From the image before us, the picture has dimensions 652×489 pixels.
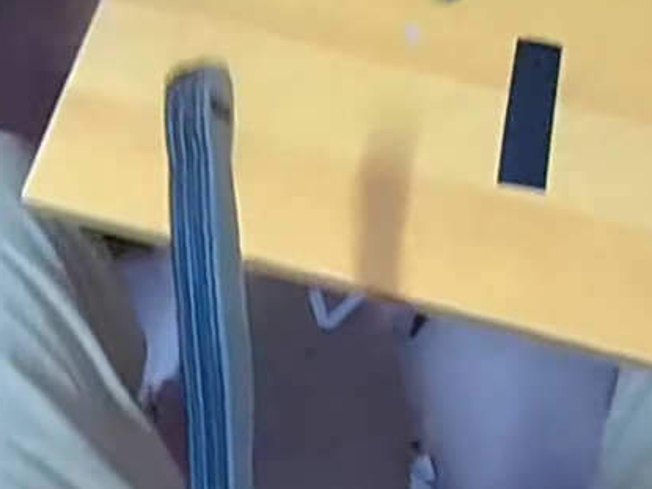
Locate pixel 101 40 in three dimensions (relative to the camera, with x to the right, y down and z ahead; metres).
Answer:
(-0.095, -0.086, 0.383)

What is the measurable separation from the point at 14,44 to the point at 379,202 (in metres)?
0.328

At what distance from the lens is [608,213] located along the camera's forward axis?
37.4cm

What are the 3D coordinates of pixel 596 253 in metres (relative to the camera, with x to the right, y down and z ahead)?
(0.105, 0.003, 0.370)

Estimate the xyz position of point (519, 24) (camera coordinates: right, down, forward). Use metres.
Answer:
(0.083, -0.095, 0.397)

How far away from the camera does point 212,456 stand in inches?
9.61

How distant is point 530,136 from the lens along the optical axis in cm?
38.1

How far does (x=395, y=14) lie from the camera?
1.306 ft

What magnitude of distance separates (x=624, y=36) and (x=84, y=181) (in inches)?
9.06

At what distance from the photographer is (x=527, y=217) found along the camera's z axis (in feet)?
1.216

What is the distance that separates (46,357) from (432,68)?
0.665 ft

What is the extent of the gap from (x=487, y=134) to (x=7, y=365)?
0.712ft

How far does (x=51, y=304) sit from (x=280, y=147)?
0.401ft

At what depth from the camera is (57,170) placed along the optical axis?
36.1 centimetres

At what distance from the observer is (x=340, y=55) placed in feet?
1.281

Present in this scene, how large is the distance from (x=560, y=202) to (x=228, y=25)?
15.5 centimetres

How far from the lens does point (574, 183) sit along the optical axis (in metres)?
0.376

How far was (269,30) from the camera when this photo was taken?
0.391 m
